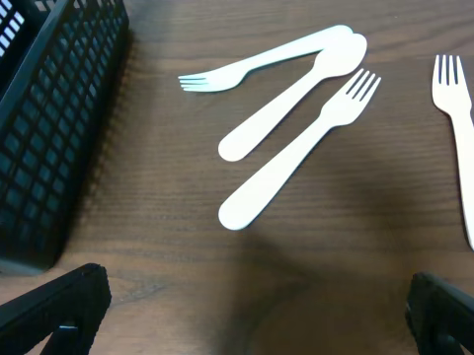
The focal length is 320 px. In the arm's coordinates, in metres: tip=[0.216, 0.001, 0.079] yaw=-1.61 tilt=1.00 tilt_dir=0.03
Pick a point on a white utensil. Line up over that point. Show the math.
White utensil: at (246, 202)
Going straight down, the gripper lands at: (275, 331)
Offset right in the picture ≈ -0.017 m
Offset up in the picture ≈ 0.078 m
Picture right, in the arm's axes = (cos(yaw), sin(yaw)) = (cos(-1.61), sin(-1.61)) = (-0.039, -0.999)
Picture up, in the arm's axes = (-sin(yaw), cos(yaw)) = (0.999, -0.039)
Move = offset right × picture right + offset up × picture up = -0.017 × (-0.039, -0.999) + 0.078 × (0.999, -0.039) = (0.079, 0.014) m
New position = tip + move = (0.216, 0.001) + (0.079, 0.014) = (0.295, 0.015) m
Distance to move = √(0.079² + 0.014²) = 0.080 m
Lined up already (within 0.02 m)? 0.080 ≥ 0.02, so no
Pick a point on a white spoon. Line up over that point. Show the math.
White spoon: at (339, 59)
Going straight down, the gripper lands at: (275, 331)
Offset right in the picture ≈ 0.061 m
Offset up in the picture ≈ 0.211 m
Picture right, in the arm's axes = (cos(yaw), sin(yaw)) = (cos(-1.61), sin(-1.61)) = (-0.039, -0.999)
Picture up, in the arm's axes = (-sin(yaw), cos(yaw)) = (0.999, -0.039)
Move = offset right × picture right + offset up × picture up = 0.061 × (-0.039, -0.999) + 0.211 × (0.999, -0.039) = (0.208, -0.069) m
New position = tip + move = (0.216, 0.001) + (0.208, -0.069) = (0.424, -0.068) m
Distance to move = √(0.208² + (-0.069)²) = 0.219 m
Lined up already (within 0.02 m)? 0.219 ≥ 0.02, so no
